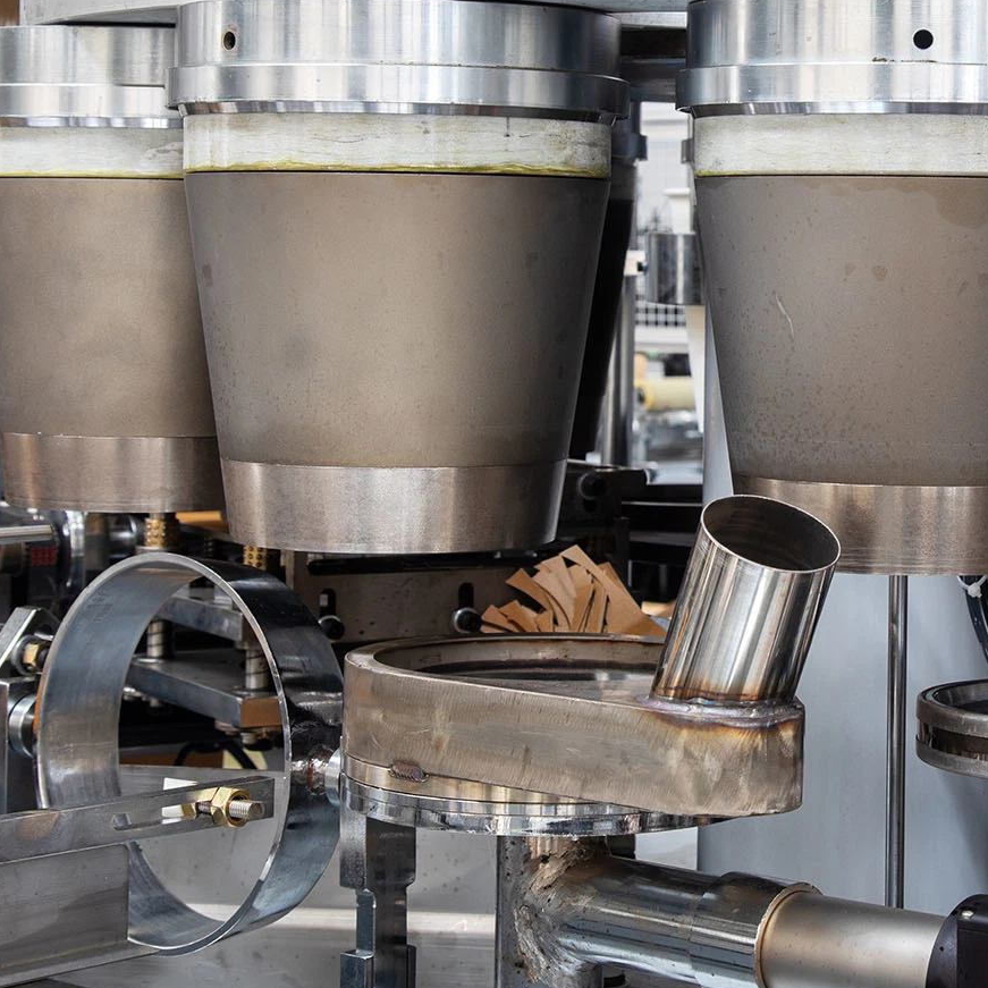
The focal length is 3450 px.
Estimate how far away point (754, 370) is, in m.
1.348
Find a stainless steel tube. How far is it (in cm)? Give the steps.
Pixel: (724, 935)
Edges: (499, 887), (925, 969)
Apparent size = sqrt((925 - 499)^2 + (969 - 887)^2) = 434 px
Real size: about 16.6 cm
Depth = focal length * real size / apparent size = 3450 * 16.6 / 434 = 132.0 cm
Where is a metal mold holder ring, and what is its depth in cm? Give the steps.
Pixel: (98, 731)
Edges: (125, 560), (271, 921)
Apparent size = sqrt((271 - 125)^2 + (921 - 560)^2) = 389 px
Real size: about 17.0 cm
Depth = focal length * real size / apparent size = 3450 * 17.0 / 389 = 150.8 cm
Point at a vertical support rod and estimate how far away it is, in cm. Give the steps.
Pixel: (896, 744)
Edges: (893, 908), (900, 574)
Apparent size = sqrt((900 - 893)^2 + (908 - 574)^2) = 334 px
Real size: about 14.9 cm
Depth = focal length * real size / apparent size = 3450 * 14.9 / 334 = 153.9 cm
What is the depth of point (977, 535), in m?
1.330
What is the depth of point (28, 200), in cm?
150.6
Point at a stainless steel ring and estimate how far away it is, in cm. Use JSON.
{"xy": [914, 55], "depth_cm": 130.1}
